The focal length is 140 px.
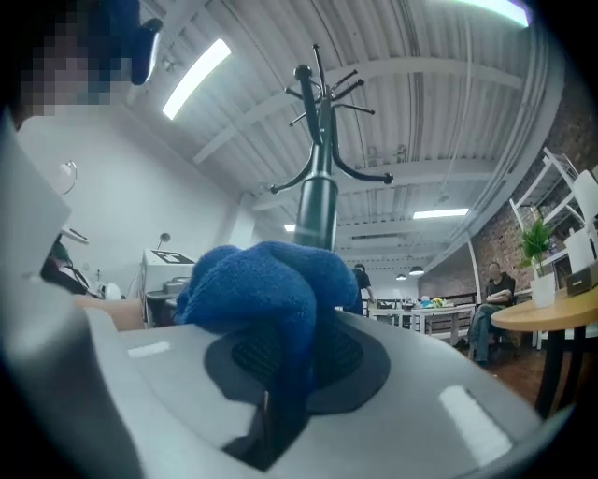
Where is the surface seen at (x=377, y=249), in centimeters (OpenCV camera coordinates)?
(265.3, 42.0, 464.9)

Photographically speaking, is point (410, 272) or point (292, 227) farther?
point (410, 272)

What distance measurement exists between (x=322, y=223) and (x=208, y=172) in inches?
125.84

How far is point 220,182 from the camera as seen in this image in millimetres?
2654

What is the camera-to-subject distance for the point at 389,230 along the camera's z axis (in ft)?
11.55

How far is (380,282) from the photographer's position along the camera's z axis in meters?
4.98

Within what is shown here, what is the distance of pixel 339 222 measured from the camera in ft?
13.21

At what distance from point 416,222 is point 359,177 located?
13.860ft

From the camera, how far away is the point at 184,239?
205.2 cm

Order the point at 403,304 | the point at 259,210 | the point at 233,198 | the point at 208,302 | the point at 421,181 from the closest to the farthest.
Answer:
the point at 208,302 → the point at 421,181 → the point at 403,304 → the point at 233,198 → the point at 259,210

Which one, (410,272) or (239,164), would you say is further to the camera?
(410,272)

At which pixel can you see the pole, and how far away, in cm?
(316, 210), 15.4 cm

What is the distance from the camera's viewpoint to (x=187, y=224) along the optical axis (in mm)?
2100

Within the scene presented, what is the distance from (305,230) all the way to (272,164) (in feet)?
8.99

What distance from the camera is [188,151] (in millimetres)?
1952

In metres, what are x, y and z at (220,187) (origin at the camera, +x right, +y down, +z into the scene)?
(-1.718, -1.058, 2.666)

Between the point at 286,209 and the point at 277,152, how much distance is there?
5.550 ft

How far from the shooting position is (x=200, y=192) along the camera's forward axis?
2285 millimetres
